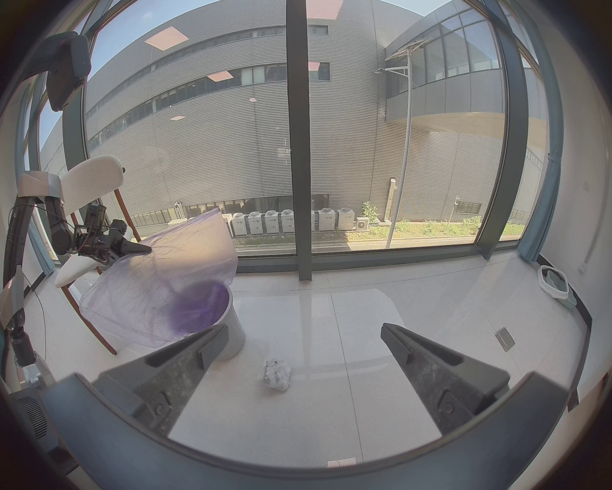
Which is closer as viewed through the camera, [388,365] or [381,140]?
[388,365]

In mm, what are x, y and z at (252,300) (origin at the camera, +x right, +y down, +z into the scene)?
(-251, 257, 749)

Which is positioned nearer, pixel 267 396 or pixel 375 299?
pixel 267 396

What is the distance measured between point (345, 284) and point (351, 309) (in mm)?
158

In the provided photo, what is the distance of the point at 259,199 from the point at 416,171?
33.55 inches

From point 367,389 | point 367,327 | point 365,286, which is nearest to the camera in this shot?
point 367,389

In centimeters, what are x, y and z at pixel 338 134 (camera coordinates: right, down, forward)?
(15.3, -50.5, 65.7)

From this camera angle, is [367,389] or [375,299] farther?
[375,299]

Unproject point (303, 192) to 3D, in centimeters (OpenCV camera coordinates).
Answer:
(-0.8, -19.9, 60.5)

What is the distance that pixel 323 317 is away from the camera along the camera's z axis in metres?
0.664

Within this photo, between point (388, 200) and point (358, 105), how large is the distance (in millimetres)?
499

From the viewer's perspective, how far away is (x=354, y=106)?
588 mm

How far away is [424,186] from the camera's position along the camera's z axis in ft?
2.575

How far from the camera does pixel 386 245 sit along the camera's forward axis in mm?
968

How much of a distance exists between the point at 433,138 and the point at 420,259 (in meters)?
0.719

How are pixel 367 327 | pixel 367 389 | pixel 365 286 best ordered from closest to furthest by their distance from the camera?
pixel 367 389
pixel 367 327
pixel 365 286

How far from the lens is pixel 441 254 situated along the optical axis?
935 millimetres

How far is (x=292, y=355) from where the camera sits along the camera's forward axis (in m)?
0.531

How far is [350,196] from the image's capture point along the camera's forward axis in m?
0.817

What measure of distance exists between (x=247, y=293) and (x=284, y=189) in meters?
0.543

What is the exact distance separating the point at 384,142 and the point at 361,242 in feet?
1.836

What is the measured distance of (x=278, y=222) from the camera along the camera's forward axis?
868 millimetres

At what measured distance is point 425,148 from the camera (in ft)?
2.232
